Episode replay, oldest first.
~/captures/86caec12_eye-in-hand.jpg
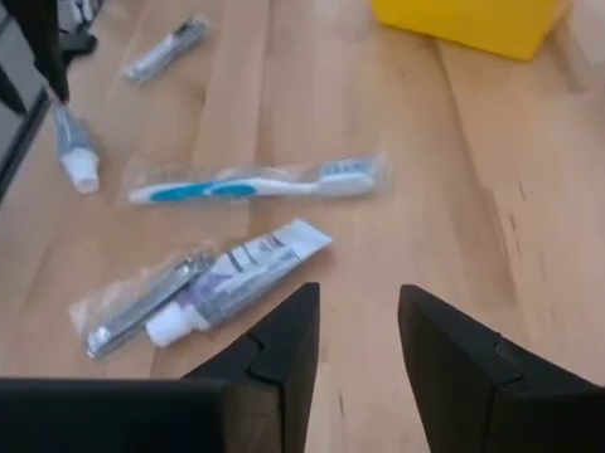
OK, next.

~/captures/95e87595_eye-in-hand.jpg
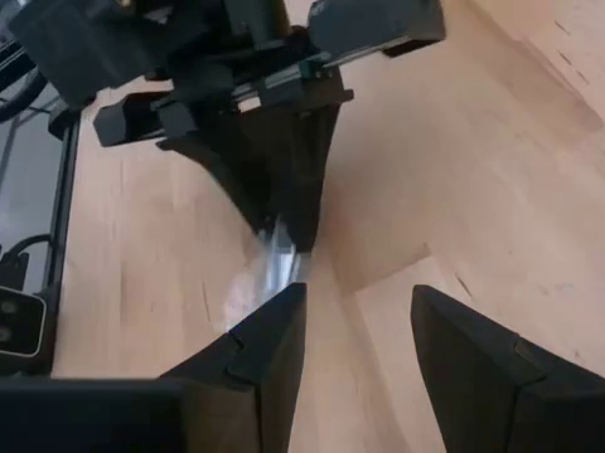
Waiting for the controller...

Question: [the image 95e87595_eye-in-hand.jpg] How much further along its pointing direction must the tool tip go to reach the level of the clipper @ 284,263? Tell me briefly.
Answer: That'd be 98mm.

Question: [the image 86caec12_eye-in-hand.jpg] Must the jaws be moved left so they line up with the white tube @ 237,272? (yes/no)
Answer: yes

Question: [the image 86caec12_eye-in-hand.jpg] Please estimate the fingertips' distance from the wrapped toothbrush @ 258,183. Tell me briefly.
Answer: 159mm from the fingertips.

